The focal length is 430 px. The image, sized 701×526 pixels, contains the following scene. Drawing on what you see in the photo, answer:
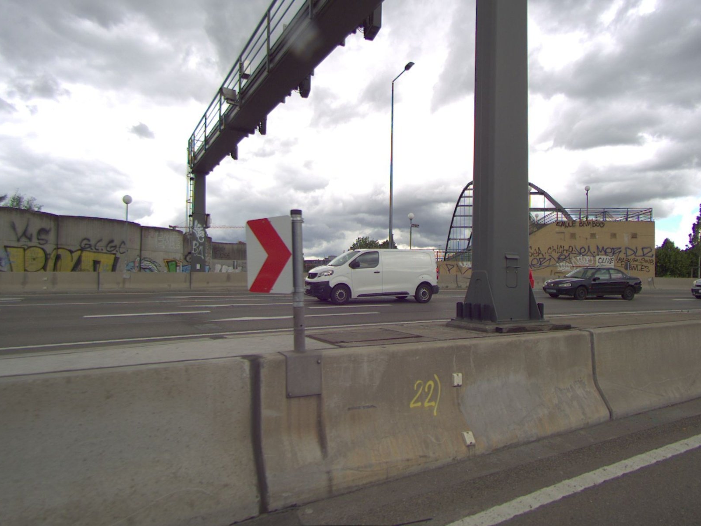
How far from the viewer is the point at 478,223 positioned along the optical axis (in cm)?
461

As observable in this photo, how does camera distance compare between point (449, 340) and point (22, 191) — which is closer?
point (449, 340)

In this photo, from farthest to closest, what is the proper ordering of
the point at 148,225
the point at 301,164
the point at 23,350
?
the point at 148,225 > the point at 23,350 > the point at 301,164

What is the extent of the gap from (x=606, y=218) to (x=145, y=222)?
31.1 metres

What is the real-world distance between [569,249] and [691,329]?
1083 inches

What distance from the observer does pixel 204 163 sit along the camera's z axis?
757 inches

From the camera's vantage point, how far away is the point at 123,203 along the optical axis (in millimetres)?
22681

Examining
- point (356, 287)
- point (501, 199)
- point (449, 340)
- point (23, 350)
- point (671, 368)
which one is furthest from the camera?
point (356, 287)

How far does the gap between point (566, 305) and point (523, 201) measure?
11771 millimetres

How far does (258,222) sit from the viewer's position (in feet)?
9.83

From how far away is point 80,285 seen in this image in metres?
17.1

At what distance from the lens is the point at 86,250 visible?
76.0 ft

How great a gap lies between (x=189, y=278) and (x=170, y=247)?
10.8 meters

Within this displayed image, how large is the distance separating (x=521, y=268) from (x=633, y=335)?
4.91ft

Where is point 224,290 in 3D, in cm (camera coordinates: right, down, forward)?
(-524, 111, 1788)

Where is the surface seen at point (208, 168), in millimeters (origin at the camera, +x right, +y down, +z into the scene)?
(-6564, -4196, 19931)

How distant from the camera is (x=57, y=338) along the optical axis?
7.55 meters

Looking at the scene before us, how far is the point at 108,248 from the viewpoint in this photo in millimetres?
23842

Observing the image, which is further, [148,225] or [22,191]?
[148,225]

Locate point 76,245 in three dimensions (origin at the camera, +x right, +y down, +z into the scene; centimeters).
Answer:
(-1461, -89, 2293)

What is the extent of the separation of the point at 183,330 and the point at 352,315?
439 centimetres

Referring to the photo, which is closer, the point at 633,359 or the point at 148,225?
the point at 633,359

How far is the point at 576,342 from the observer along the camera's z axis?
14.2 ft
